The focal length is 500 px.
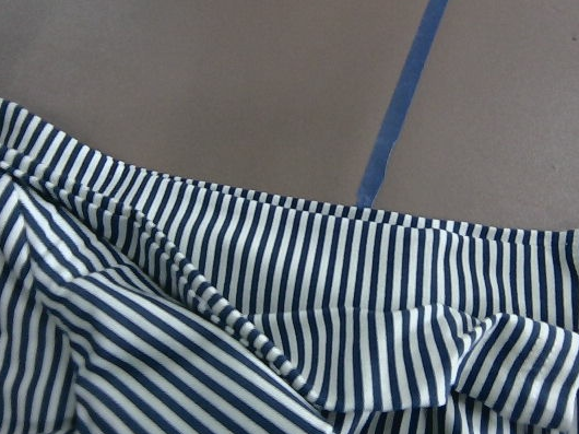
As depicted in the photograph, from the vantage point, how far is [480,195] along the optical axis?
232 mm

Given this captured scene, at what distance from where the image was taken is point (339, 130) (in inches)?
9.91

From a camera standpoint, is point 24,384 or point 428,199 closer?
point 24,384

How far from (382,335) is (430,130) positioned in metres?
0.11

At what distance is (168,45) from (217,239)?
0.12 m

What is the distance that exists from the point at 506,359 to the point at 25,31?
30.2 cm

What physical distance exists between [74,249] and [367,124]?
0.15 m

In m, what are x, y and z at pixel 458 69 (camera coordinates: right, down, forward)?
(0.088, -0.077, 0.259)

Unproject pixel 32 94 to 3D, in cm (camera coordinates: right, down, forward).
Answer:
(-13.8, -6.6, 27.7)

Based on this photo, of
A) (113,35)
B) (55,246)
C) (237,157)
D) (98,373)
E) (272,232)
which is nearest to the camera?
(98,373)

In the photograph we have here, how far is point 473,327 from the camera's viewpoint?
0.630 feet

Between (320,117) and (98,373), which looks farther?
(320,117)

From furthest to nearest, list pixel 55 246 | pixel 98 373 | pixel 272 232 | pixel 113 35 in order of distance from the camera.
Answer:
pixel 113 35, pixel 272 232, pixel 55 246, pixel 98 373

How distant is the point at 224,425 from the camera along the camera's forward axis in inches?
6.50

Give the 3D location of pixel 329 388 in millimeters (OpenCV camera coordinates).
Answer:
(15, 64, 188)

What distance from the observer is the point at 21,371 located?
201 mm

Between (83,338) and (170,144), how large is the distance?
0.11 meters

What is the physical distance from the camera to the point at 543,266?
0.703 ft

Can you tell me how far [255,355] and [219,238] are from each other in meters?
0.06

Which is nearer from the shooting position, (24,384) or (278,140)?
(24,384)

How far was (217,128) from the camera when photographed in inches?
10.18

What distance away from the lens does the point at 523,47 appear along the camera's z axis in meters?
0.26

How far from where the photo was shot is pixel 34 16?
298 mm
